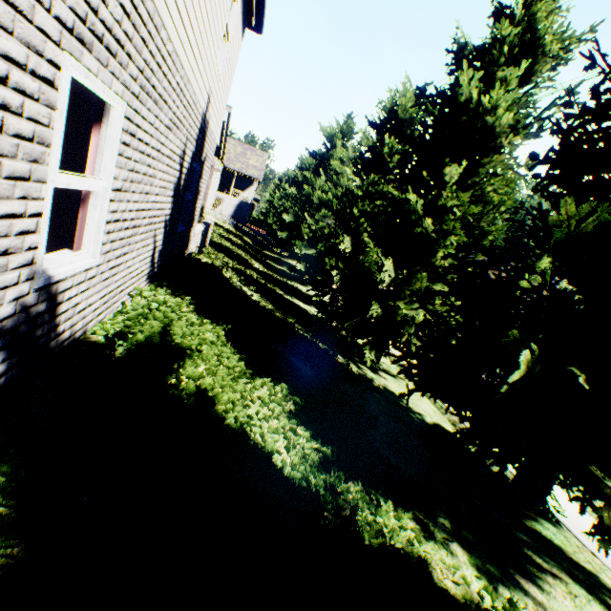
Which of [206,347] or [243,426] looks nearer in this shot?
[243,426]

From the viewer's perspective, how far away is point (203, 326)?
183 inches

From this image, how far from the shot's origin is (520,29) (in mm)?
7062

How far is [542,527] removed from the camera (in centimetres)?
436

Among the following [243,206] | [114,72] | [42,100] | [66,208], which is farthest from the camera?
[243,206]

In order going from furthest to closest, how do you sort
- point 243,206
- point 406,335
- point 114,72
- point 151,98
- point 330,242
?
point 243,206, point 330,242, point 406,335, point 151,98, point 114,72

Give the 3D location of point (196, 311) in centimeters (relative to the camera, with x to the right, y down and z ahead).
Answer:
(-192, 11, 537)

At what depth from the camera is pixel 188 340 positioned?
3.96 metres

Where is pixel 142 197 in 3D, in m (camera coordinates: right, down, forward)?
(-2.17, -1.45, 4.08)

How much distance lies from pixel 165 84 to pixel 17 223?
9.40ft

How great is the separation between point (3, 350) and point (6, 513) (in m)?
1.08

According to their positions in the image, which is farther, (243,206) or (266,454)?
(243,206)

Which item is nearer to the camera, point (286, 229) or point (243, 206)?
point (286, 229)

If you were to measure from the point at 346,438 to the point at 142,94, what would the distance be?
189 inches

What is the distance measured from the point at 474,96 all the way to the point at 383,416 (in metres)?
7.41

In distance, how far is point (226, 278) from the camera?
8.98 meters

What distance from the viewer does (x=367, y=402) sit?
20.2 ft

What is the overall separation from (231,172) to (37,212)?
152ft

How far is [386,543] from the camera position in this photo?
9.21 ft

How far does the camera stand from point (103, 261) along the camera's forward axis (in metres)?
3.40

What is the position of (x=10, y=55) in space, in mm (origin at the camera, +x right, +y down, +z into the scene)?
(-1498, -1266, 1549)

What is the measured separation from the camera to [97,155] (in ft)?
9.68

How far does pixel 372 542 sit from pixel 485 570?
1.36m
